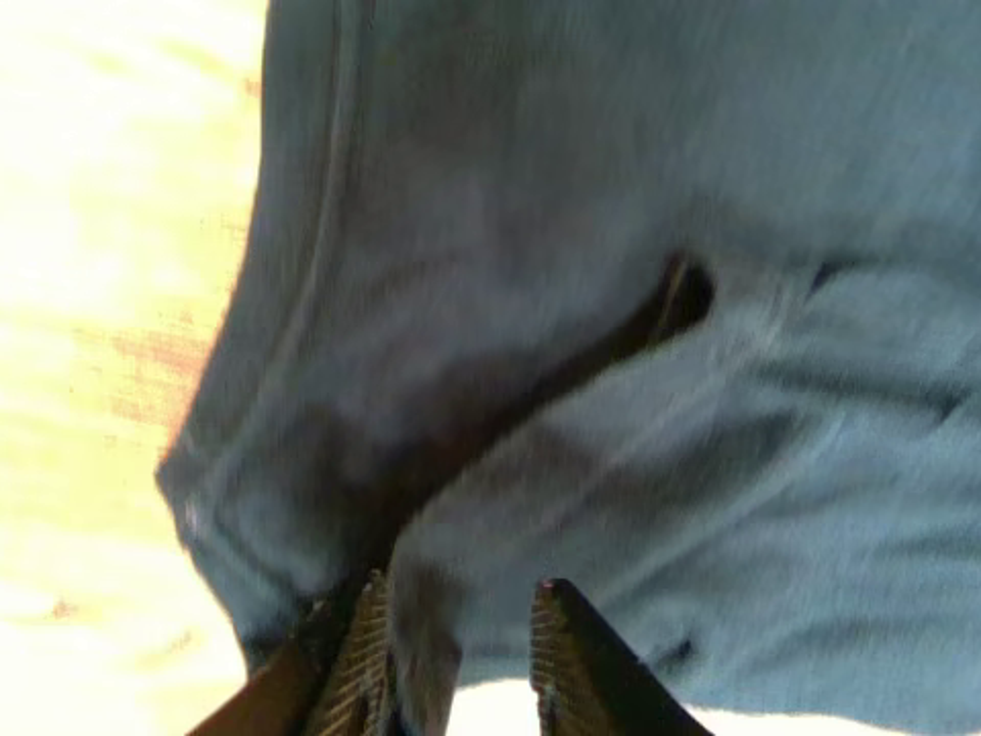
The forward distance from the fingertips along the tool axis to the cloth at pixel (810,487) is 0.047 m.
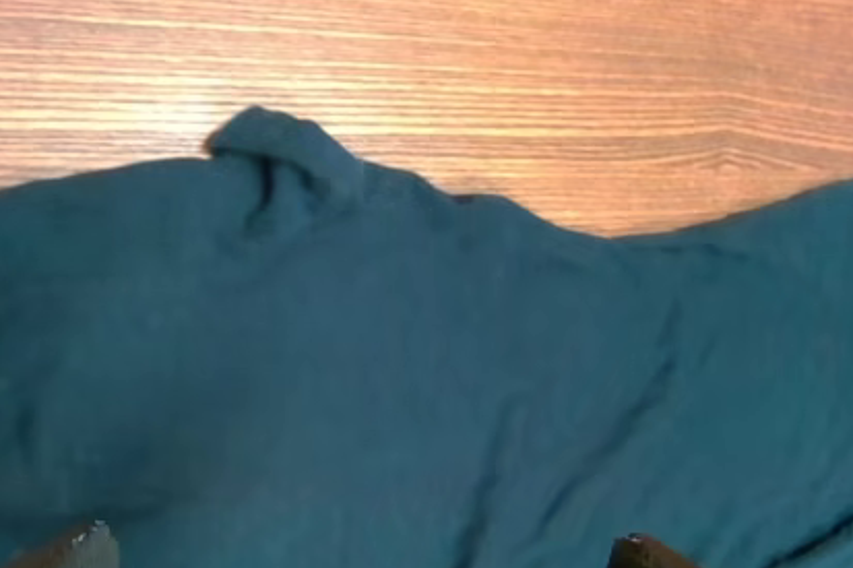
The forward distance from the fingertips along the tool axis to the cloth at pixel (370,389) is 0.180 m.
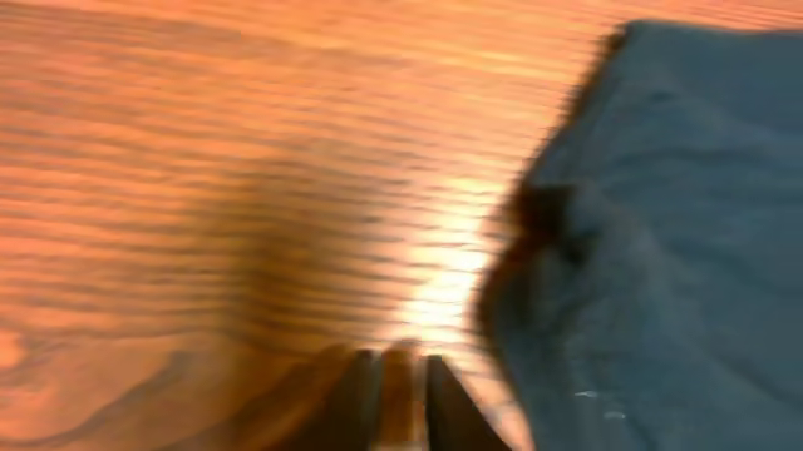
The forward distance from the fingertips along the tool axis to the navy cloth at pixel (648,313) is 0.017 m.
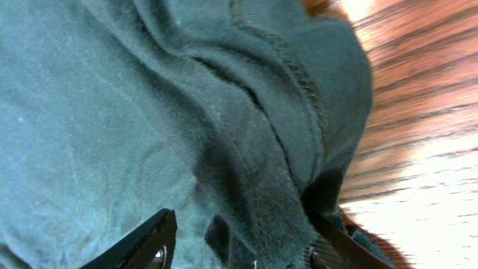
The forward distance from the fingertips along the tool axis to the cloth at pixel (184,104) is 0.016 m.
